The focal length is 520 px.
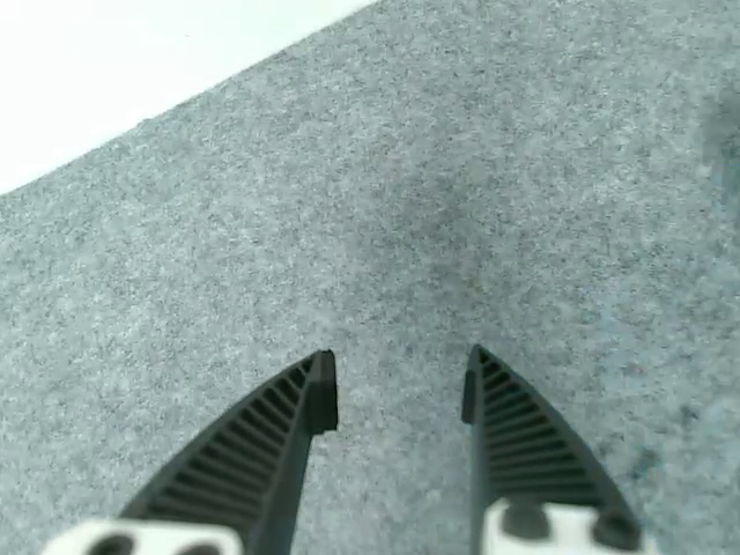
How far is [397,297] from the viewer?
267mm

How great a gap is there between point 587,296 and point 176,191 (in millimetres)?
232

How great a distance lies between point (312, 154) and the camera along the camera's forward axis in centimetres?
29.7

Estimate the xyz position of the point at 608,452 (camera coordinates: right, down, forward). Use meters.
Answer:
(0.106, 0.077, 0.233)

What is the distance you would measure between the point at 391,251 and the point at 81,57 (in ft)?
0.650

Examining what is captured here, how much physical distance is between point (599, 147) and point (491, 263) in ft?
0.274

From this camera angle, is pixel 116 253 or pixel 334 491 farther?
pixel 116 253

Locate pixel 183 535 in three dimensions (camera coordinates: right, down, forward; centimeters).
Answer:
(-2.6, 3.5, 7.2)

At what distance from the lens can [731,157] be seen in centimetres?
26.0

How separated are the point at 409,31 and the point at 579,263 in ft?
0.550

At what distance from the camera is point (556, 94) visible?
0.932 ft

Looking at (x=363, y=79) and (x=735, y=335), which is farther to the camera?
(x=363, y=79)

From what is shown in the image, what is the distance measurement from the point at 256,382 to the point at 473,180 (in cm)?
15.4

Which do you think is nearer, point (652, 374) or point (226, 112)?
point (652, 374)

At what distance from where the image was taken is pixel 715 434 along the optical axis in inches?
8.99

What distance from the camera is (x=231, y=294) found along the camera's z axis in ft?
0.924

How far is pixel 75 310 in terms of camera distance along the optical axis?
11.57 inches

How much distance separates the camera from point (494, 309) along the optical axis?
25.7 cm

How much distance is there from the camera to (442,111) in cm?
29.2

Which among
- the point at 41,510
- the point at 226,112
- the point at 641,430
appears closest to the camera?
the point at 641,430

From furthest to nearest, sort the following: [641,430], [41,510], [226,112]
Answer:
[226,112]
[41,510]
[641,430]

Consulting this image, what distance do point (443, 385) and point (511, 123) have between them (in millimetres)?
145

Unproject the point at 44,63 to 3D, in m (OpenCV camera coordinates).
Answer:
(-0.172, -0.115, 0.277)
